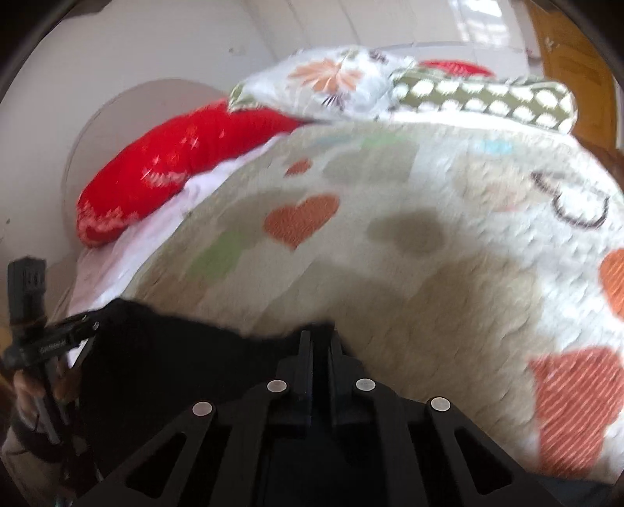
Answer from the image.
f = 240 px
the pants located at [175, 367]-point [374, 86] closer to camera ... The pants located at [175, 367].
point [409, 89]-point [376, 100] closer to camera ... Point [409, 89].
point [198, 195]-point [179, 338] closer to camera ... Point [179, 338].
